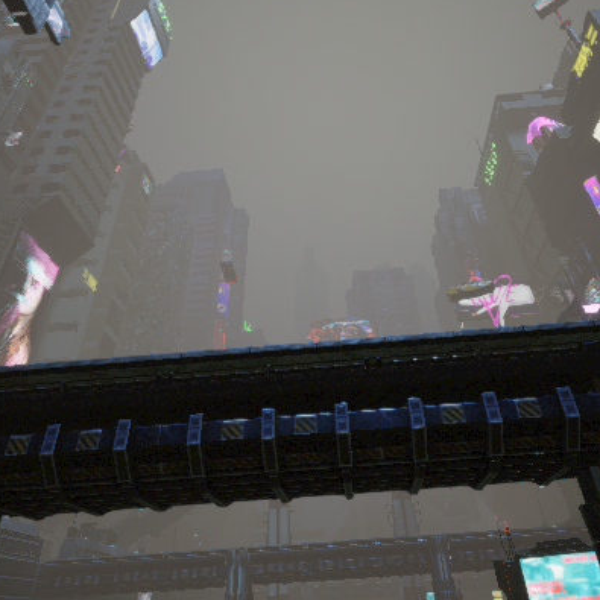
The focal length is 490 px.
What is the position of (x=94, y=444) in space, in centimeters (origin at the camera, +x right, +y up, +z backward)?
(-371, -254, -950)

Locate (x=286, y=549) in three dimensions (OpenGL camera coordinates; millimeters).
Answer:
(-786, -16493, -35587)

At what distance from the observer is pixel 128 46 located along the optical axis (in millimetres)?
72401

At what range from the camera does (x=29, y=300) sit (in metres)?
57.6

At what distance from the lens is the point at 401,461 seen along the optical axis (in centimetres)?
921

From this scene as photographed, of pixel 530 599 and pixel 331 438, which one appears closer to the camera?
pixel 331 438

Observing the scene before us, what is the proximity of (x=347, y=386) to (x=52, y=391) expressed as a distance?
20.4ft

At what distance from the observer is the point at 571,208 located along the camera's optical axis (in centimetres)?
5601

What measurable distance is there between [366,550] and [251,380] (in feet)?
98.5

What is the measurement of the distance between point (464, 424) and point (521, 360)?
159 centimetres

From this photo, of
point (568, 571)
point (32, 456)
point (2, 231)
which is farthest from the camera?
point (2, 231)

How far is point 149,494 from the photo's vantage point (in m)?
10.1

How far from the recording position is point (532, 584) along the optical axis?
15240 mm

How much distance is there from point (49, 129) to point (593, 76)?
62.6 m

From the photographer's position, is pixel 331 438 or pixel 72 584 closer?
pixel 331 438

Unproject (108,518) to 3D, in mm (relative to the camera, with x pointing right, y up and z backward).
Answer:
(-29736, -33466, -83179)

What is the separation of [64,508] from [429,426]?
7.68 meters

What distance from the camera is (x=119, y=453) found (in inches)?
366

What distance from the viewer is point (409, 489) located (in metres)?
10.7

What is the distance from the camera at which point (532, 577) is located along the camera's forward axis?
15291mm

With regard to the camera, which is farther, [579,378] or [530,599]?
[530,599]

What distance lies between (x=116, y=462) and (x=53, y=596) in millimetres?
35534

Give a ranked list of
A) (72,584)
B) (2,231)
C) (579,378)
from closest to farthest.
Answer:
(579,378), (72,584), (2,231)
